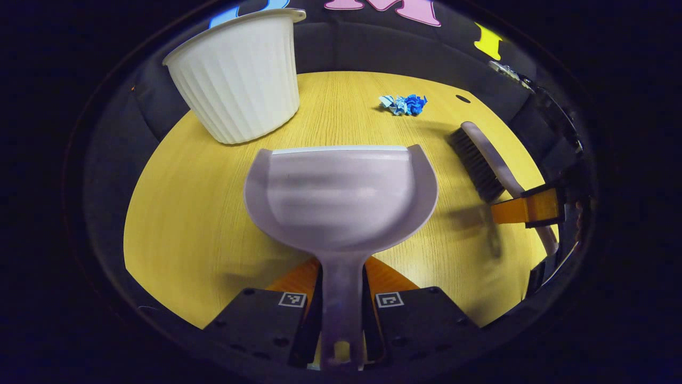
How far into the scene is the pale lilac dustpan at column 341, row 197, counting from the camera in metres? Answer: The pale lilac dustpan at column 341, row 197 sits about 0.152 metres away.
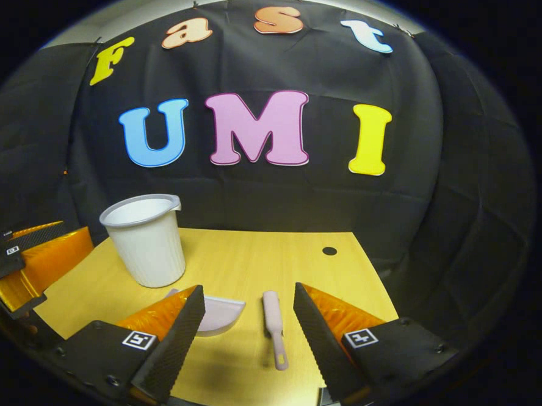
How far into the scene is the spot at pixel column 231, row 97, counting from the camera in metres? Answer: The spot at pixel column 231, row 97 sits about 0.358 metres away.
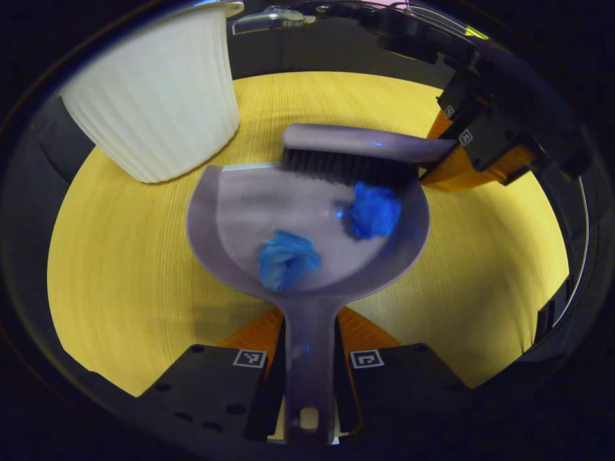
How far into the scene is the grey-purple dustpan at column 257, row 212, counting from the camera in metres? Answer: The grey-purple dustpan at column 257, row 212 sits about 0.157 metres away.
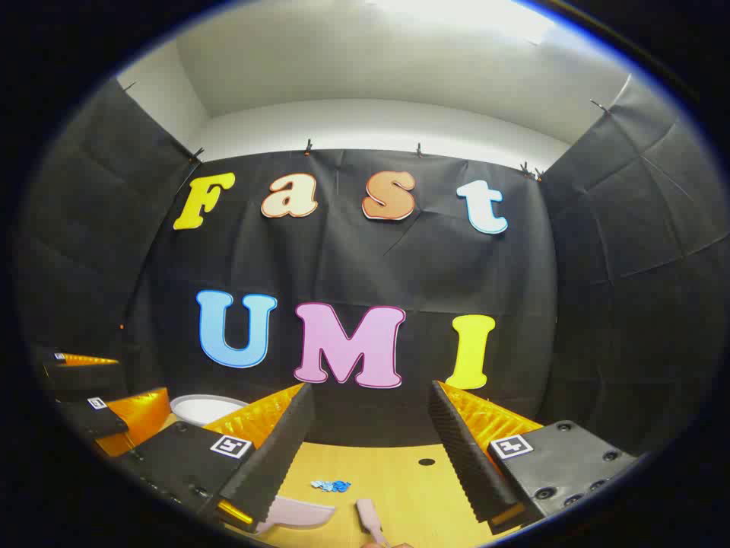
How far into the scene is the spot at pixel column 542, row 358, counting from the camera in metres? Answer: The spot at pixel column 542, row 358 sits about 0.636 metres away.
